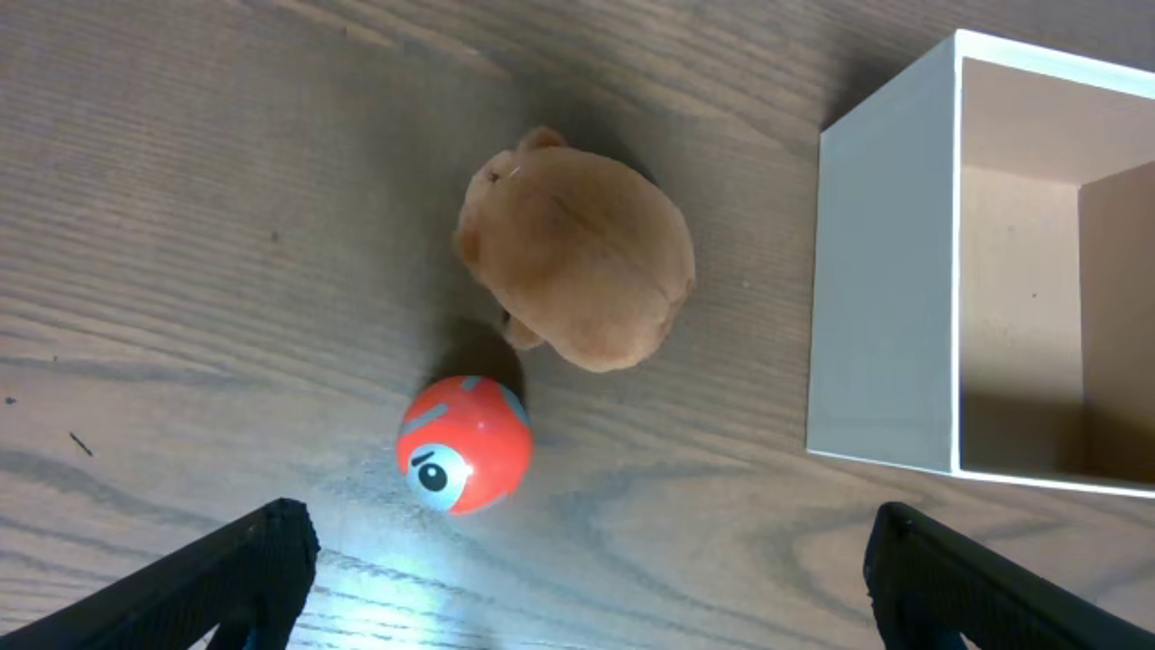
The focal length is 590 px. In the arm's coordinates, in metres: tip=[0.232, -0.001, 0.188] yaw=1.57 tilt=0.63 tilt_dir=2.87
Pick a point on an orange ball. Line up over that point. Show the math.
Orange ball: at (466, 441)
Spot straight below the gripper: (508, 459)
Error right in the image ≈ -0.017 m
Error up in the image ≈ 0.008 m
Image right, in the arm's axes = (cos(yaw), sin(yaw)) = (cos(1.57), sin(1.57)) = (0.001, 1.000)
Image up, in the arm's axes = (-sin(yaw), cos(yaw)) = (-1.000, 0.001)
Move = error right · image right + error up · image up = -0.017 · (0.001, 1.000) + 0.008 · (-1.000, 0.001) = (-0.008, -0.017) m
Target = tip + move = (0.232, -0.001) + (-0.008, -0.017) = (0.224, -0.018) m
Length of the move = √((-0.008)² + (-0.017)²) = 0.019 m
Lined up before moving (within 0.02 m)? 0.019 < 0.02, so yes
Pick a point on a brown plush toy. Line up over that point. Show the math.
Brown plush toy: at (571, 237)
Spot straight below the gripper: (508, 459)
Error right in the image ≈ 0.020 m
Error up in the image ≈ 0.087 m
Image right, in the arm's axes = (cos(yaw), sin(yaw)) = (cos(1.57), sin(1.57)) = (0.001, 1.000)
Image up, in the arm's axes = (-sin(yaw), cos(yaw)) = (-1.000, 0.001)
Move = error right · image right + error up · image up = 0.020 · (0.001, 1.000) + 0.087 · (-1.000, 0.001) = (-0.087, 0.020) m
Target = tip + move = (0.232, -0.001) + (-0.087, 0.020) = (0.145, 0.019) m
Length of the move = √((-0.087)² + 0.020²) = 0.089 m
Lined up before moving (within 0.02 m)? 0.089 ≥ 0.02, so no
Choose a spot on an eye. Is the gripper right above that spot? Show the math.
Eye: at (439, 468)
Spot straight below the gripper: (508, 459)
Error right in the image ≈ -0.027 m
Error up in the image ≈ -0.003 m
Image right, in the arm's axes = (cos(yaw), sin(yaw)) = (cos(1.57), sin(1.57)) = (0.001, 1.000)
Image up, in the arm's axes = (-sin(yaw), cos(yaw)) = (-1.000, 0.001)
Move = error right · image right + error up · image up = -0.027 · (0.001, 1.000) + (-0.003) · (-1.000, 0.001) = (0.003, -0.027) m
Target = tip + move = (0.232, -0.001) + (0.003, -0.027) = (0.235, -0.028) m
Length of the move = √(0.003² + (-0.027)²) = 0.027 m
Lined up (within 0.02 m)? 0.027 ≥ 0.02, so no
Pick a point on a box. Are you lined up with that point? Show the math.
Box: at (984, 343)
Spot straight below the gripper: (508, 459)
Error right in the image ≈ 0.282 m
Error up in the image ≈ 0.063 m
Image right, in the arm's axes = (cos(yaw), sin(yaw)) = (cos(1.57), sin(1.57)) = (0.001, 1.000)
Image up, in the arm's axes = (-sin(yaw), cos(yaw)) = (-1.000, 0.001)
Move = error right · image right + error up · image up = 0.282 · (0.001, 1.000) + 0.063 · (-1.000, 0.001) = (-0.063, 0.282) m
Target = tip + move = (0.232, -0.001) + (-0.063, 0.282) = (0.169, 0.281) m
Length of the move = √((-0.063)² + 0.282²) = 0.289 m
Lined up (within 0.02 m)? 0.289 ≥ 0.02, so no
